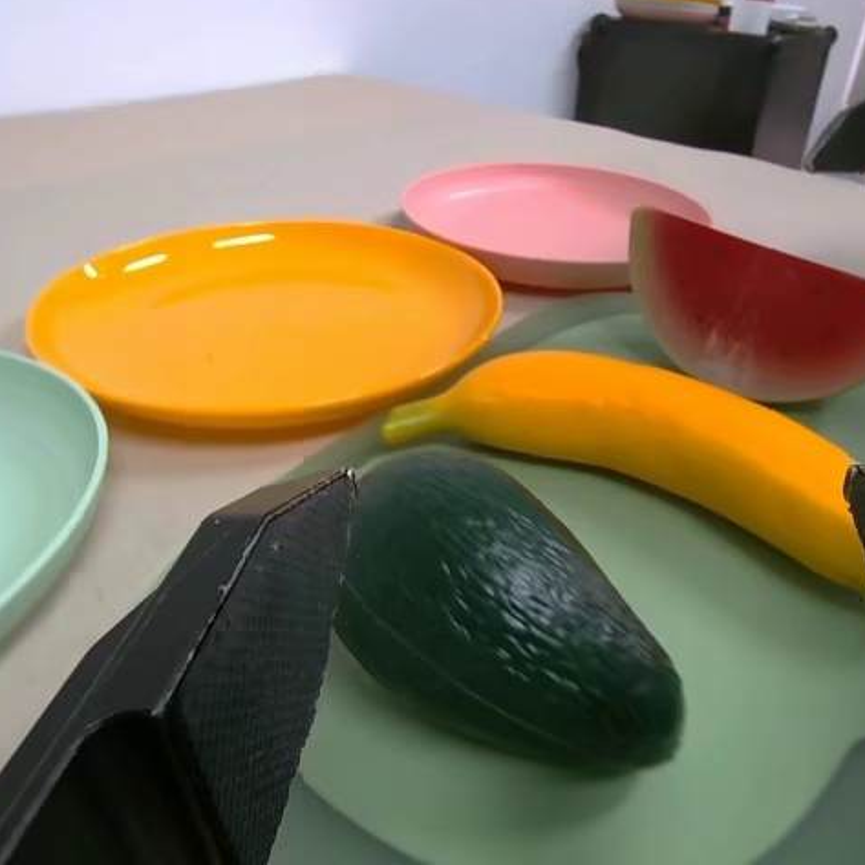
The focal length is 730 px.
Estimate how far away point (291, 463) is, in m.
0.255
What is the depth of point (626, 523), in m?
0.235
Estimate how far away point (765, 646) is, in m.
0.197
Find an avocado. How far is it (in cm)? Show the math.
Pixel: (501, 619)
Edge pixels: (413, 710), (582, 549)
Apparent size = √((582 - 413)² + (710 - 549)²) = 233 px
Physical size ≈ 5.2 cm
Distance from the camera = focal length · physical size / apparent size = 730 · 5.2 / 233 = 16.3 cm
